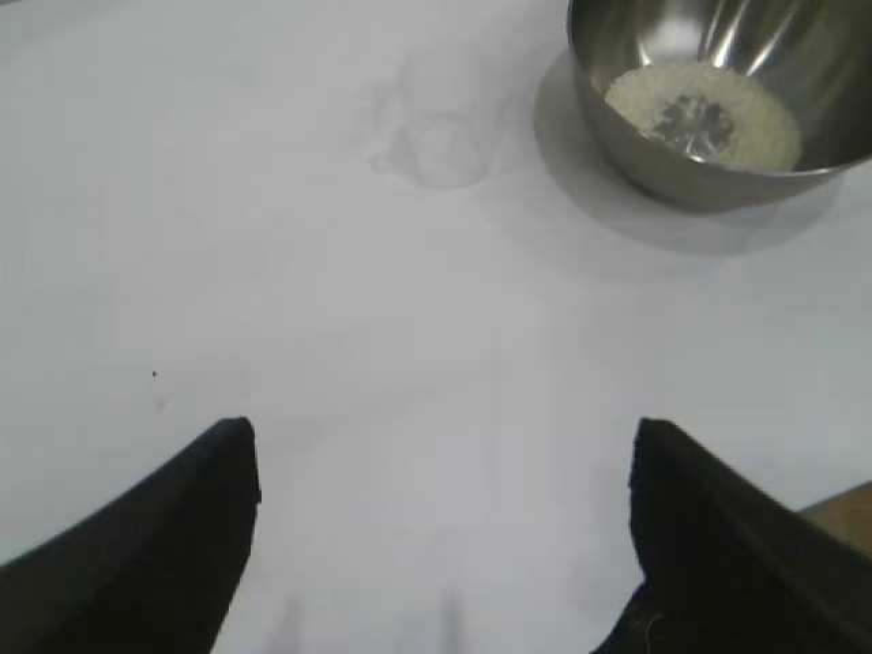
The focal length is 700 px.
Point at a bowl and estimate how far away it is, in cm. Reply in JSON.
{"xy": [807, 48], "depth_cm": 48.4}
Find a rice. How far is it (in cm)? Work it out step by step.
Position in the image: (715, 115)
Endpoints: (614, 81), (802, 144)
Size in the image = √((802 - 614)² + (144 - 81)²) = 198 px
True size ≈ 13.3 cm
Distance from the camera = focal length × true size / size in the image = 700 × 13.3 / 198 = 47.0 cm
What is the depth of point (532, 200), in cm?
46.9
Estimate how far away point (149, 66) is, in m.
0.517
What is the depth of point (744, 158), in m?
0.478
